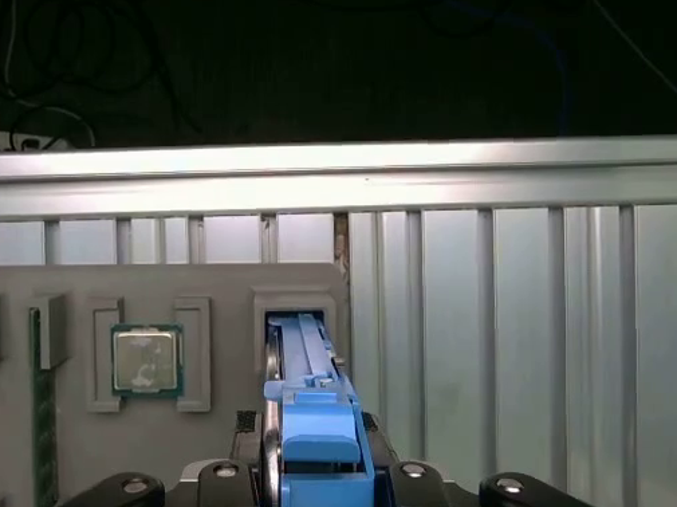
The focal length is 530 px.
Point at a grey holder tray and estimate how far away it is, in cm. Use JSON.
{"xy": [291, 283], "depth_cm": 28.4}
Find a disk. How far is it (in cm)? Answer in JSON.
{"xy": [311, 431], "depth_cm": 12.1}
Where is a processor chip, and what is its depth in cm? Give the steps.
Pixel: (146, 360)
Edge pixels: (146, 326), (146, 396)
Size in pixels = 396 - 326 = 70 px
Actual size ~ 3.7 cm
Depth = focal length * actual size / size in pixels = 530 * 3.7 / 70 = 28.0 cm
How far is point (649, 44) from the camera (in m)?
1.13
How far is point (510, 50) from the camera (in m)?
1.12
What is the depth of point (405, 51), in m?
1.12
